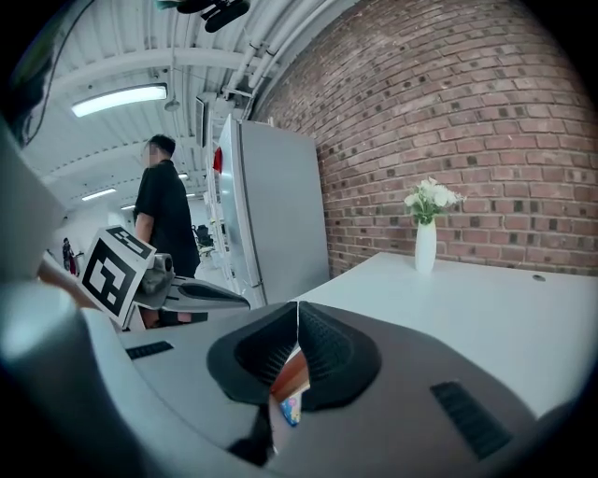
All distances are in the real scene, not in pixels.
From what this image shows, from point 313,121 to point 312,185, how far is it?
0.54m

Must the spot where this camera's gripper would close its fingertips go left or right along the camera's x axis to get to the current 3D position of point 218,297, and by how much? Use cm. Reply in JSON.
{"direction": "left", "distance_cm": 10.6}

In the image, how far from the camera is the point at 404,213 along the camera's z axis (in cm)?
58.0

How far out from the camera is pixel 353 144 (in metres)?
0.70

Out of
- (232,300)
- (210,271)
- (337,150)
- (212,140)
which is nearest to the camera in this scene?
(232,300)

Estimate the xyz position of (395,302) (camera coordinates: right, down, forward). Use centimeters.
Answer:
(25.5, 17.5, 31.9)

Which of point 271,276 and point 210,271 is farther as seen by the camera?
point 210,271

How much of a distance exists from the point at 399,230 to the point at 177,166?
17.149 ft

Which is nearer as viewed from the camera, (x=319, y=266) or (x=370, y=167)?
(x=370, y=167)

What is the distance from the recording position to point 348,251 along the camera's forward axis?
2.959 ft

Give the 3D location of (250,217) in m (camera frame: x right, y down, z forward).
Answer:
(-0.226, -0.086, 0.628)

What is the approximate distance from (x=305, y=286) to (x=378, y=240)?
51.5 centimetres

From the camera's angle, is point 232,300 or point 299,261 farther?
point 299,261

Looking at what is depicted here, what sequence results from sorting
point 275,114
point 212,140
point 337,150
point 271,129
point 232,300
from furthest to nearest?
point 275,114 → point 212,140 → point 337,150 → point 271,129 → point 232,300

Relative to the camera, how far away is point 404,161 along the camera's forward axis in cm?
52.0

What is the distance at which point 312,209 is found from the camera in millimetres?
868

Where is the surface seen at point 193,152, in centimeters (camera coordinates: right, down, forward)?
(-279.4, -221.2, 289.5)

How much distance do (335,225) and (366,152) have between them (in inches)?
19.24

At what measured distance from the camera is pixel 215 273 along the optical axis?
10.602 ft

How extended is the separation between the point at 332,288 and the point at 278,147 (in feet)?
2.40

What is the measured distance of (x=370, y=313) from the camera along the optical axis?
0.30m

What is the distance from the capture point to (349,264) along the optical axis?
917mm

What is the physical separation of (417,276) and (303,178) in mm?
743

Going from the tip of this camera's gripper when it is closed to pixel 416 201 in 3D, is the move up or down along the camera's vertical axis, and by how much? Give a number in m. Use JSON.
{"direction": "up", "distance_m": 0.165}

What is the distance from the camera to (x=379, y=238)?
709mm

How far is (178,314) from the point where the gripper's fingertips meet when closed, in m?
0.12

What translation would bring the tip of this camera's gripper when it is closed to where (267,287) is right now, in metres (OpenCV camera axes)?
(-0.161, 0.207, 0.592)
